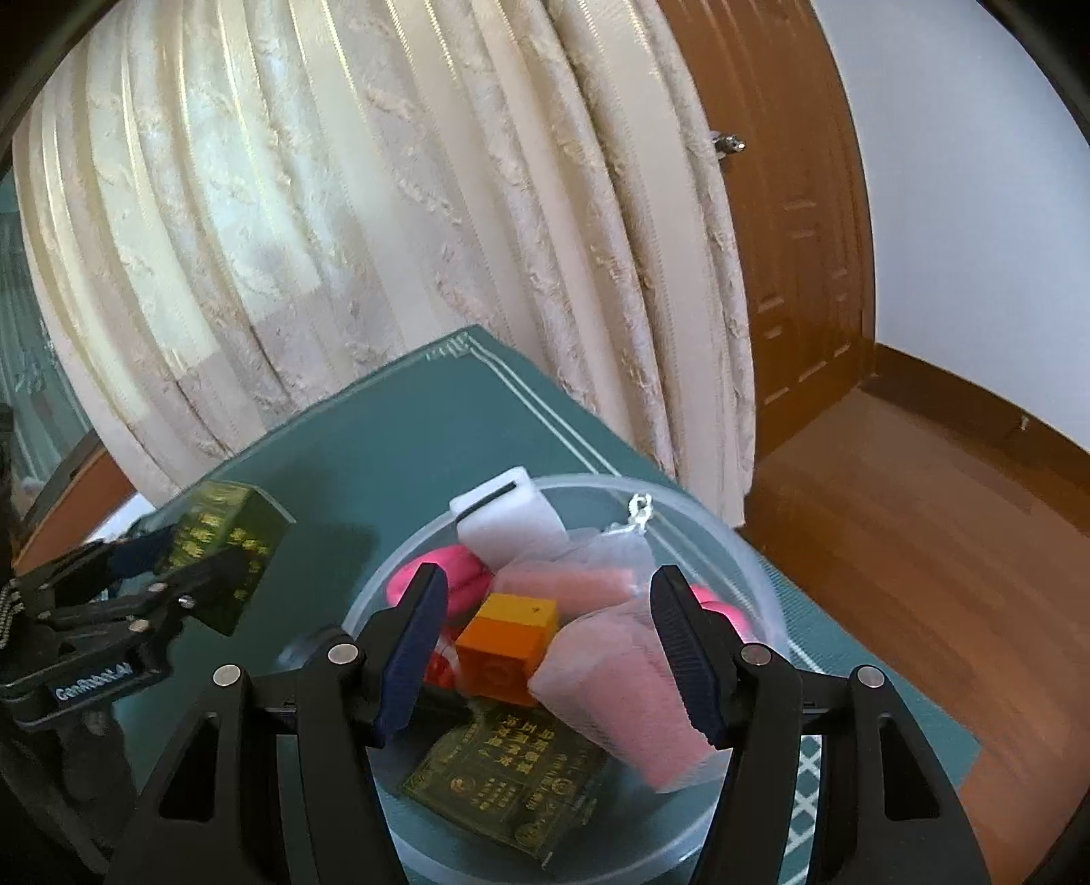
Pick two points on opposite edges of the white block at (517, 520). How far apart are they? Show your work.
Physical size ≈ 4.9 cm
Opposite edges: (466, 547), (550, 504)
Size in the image = sqrt((550 - 466)^2 + (547 - 504)^2) = 94 px
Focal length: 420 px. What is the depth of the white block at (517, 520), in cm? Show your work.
Depth = focal length * physical size / size in the image = 420 * 4.9 / 94 = 21.9 cm
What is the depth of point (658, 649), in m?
0.123
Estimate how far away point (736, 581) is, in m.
0.177
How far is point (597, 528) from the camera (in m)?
0.240
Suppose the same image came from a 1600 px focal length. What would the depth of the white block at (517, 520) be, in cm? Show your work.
Depth = focal length * physical size / size in the image = 1600 * 4.9 / 94 = 83.4 cm
